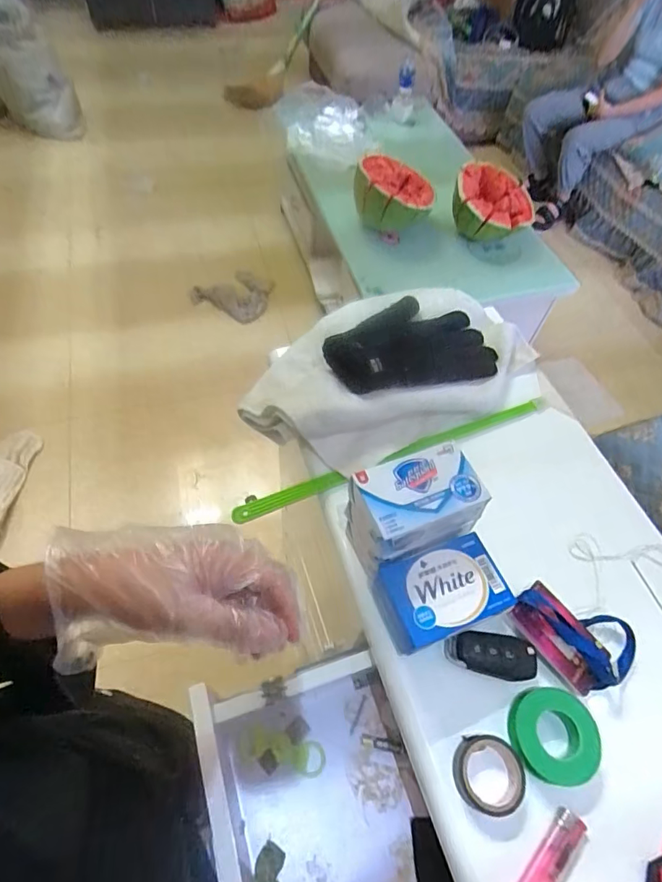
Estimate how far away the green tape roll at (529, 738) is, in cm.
38.3
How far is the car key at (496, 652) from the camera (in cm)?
41.5
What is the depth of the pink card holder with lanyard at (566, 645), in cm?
43.1
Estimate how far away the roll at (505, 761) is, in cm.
37.1
